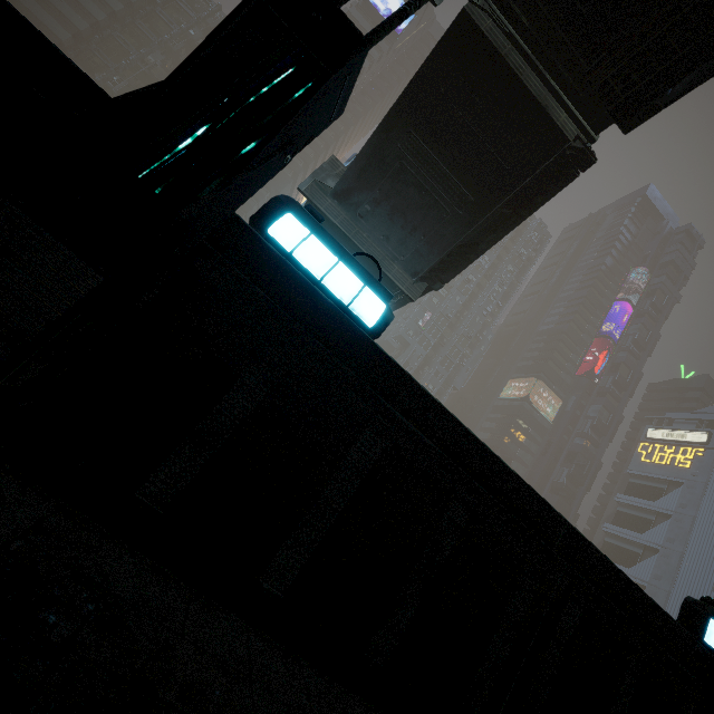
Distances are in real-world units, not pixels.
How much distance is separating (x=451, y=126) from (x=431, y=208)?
7.26ft

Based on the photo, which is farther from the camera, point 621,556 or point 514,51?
point 621,556

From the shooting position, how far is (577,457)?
71.2 meters

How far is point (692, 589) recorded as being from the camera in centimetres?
4859

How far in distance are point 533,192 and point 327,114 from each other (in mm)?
10109

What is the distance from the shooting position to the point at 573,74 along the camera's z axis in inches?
346

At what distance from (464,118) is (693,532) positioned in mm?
71315

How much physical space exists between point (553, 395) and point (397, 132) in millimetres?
81392

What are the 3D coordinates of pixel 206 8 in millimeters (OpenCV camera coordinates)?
(-24772, -57556, 58938)

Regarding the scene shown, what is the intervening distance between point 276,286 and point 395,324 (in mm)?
75878

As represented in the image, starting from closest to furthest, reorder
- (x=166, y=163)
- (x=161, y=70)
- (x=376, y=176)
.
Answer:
(x=166, y=163)
(x=376, y=176)
(x=161, y=70)

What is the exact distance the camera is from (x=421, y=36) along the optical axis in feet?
249

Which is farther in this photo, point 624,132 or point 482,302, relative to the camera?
point 482,302

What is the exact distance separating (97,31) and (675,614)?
115 meters

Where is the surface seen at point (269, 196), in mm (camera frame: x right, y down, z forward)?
(-15317, -27999, 62438)

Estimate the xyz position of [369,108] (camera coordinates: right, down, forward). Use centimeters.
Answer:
(249, -4819, 6931)

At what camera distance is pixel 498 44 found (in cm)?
883

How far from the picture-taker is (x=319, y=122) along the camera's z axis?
93.7 inches

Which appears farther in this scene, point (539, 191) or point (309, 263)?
point (539, 191)

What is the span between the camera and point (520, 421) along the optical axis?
75250mm

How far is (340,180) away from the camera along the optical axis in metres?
11.8

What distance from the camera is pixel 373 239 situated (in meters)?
12.6

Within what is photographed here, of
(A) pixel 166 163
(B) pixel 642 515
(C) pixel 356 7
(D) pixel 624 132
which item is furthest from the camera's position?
(C) pixel 356 7
